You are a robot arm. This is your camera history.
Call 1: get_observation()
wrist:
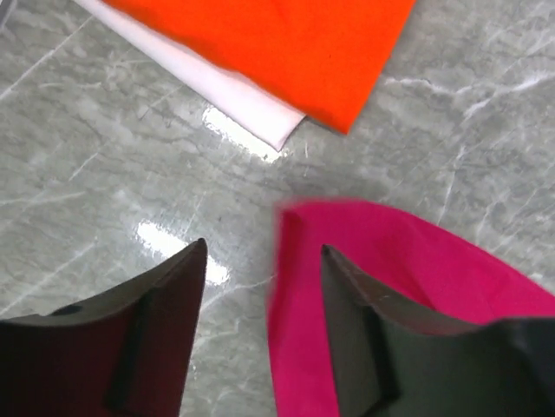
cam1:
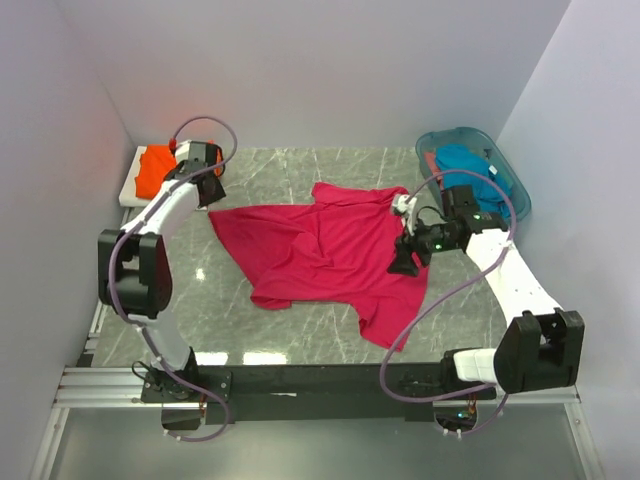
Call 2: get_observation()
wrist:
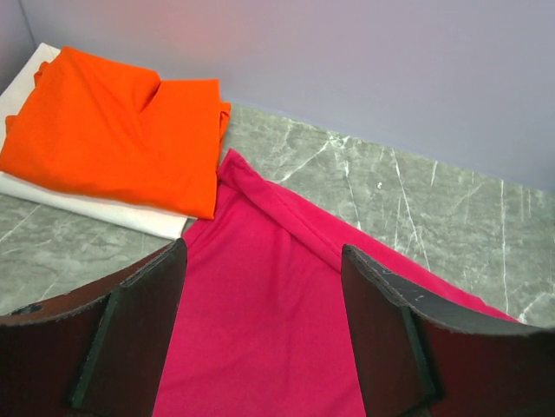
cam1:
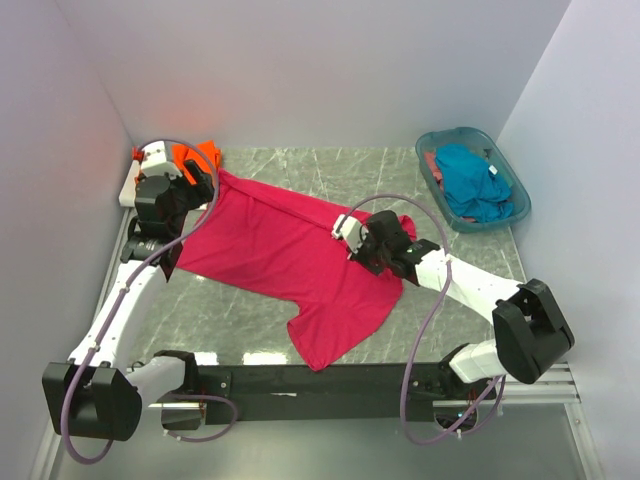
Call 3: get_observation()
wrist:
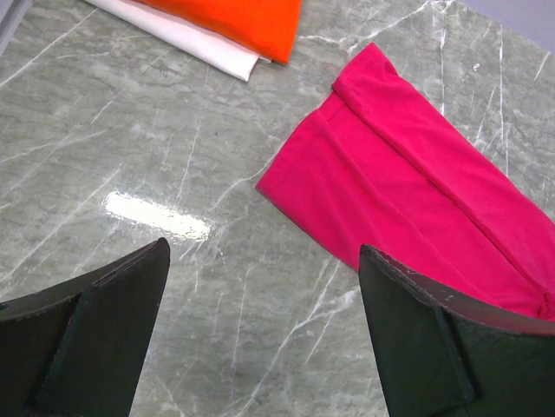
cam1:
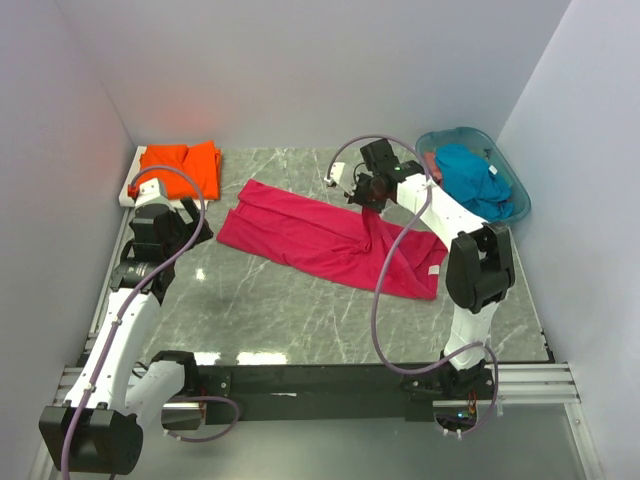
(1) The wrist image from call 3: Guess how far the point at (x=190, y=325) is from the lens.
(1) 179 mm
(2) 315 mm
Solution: (2) 315 mm
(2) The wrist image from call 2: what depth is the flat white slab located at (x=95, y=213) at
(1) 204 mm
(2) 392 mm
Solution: (2) 392 mm
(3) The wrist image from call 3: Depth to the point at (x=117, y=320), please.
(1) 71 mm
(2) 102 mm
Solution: (2) 102 mm
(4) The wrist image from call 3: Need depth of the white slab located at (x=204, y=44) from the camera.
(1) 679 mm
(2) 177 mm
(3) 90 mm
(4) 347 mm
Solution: (4) 347 mm
